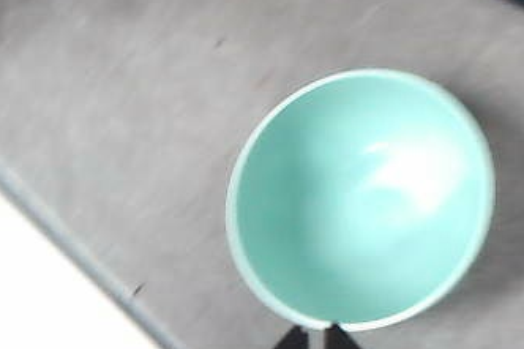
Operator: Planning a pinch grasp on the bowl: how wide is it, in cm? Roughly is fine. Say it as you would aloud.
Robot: twelve centimetres
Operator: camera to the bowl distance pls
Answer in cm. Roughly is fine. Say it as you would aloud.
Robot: thirty-six centimetres
